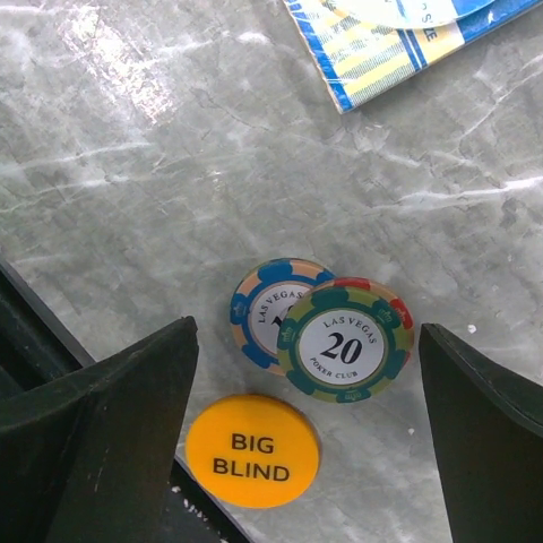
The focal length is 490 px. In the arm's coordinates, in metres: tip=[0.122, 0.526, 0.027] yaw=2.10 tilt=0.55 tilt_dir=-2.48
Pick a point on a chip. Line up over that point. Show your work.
Chip: pixel (281, 282)
Going straight down, the gripper lands at: (305, 330)
Error right in the image: about -0.009 m
Error up in the image: about 0.013 m
Image right, in the arm's axes = (cos(yaw), sin(yaw)) = (cos(2.10), sin(2.10)) = (-0.505, 0.863)
Image up, in the arm's axes = (-sin(yaw), cos(yaw)) = (-0.863, -0.505)
Move = error right * image right + error up * image up = -0.009 * (-0.505, 0.863) + 0.013 * (-0.863, -0.505) = (-0.007, -0.014) m
Target = tip + move = (0.122, 0.526) + (-0.007, -0.014) = (0.115, 0.512) m
Distance to move = sqrt((-0.007)^2 + (-0.014)^2) = 0.016 m
Already lined up (within 0.02 m)? 0.016 < 0.02, so yes
